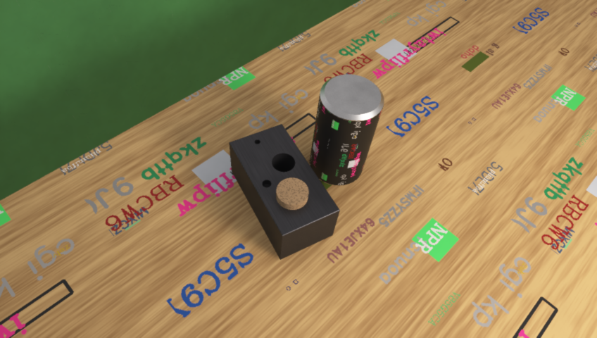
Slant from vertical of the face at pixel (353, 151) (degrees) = 0
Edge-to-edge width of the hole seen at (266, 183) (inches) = 0.4
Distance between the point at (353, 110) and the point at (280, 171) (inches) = 4.8
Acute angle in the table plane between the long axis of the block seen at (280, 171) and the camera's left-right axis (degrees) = 61
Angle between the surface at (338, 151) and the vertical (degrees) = 0
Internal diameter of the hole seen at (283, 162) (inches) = 1.0
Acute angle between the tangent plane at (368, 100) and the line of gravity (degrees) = 90
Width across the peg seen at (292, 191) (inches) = 1.3
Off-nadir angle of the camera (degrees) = 36
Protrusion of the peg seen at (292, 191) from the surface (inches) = 0.4
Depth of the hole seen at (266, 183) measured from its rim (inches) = 0.3
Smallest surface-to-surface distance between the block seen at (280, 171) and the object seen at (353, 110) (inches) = 0.8
